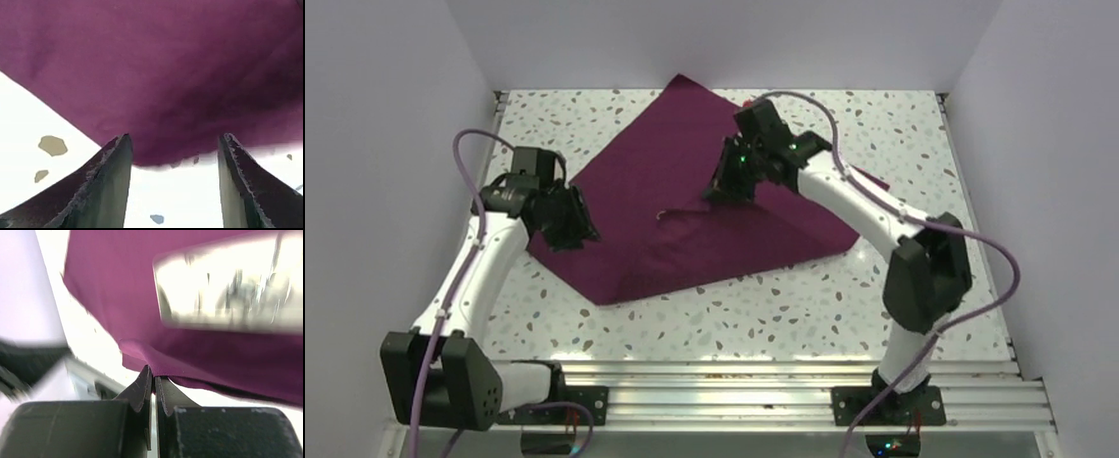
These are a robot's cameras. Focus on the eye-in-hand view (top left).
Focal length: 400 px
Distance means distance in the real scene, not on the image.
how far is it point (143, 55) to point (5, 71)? Estimated: 8.6 cm.
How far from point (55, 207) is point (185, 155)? I'd say 23.7 cm.
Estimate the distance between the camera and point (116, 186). Looks like 11.8 cm.
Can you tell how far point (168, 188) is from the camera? About 33.7 cm.
